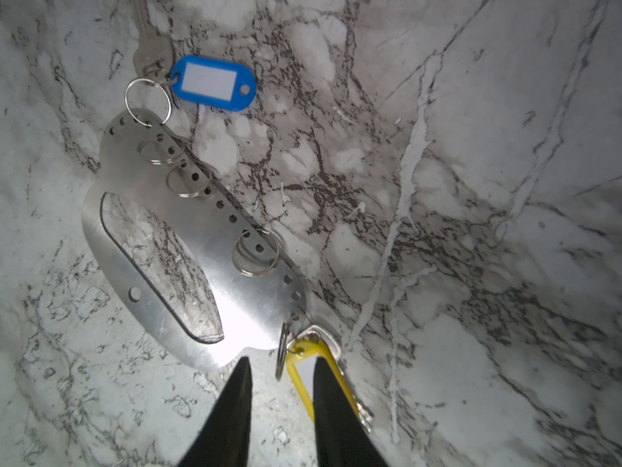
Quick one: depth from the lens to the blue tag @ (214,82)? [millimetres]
132 millimetres
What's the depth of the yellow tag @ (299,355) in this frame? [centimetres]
13.1 centimetres
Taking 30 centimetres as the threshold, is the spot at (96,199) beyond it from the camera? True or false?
false
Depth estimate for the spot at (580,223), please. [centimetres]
12.3 centimetres
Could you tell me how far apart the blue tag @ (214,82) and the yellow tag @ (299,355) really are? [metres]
0.139 metres
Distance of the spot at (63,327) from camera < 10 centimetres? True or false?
false
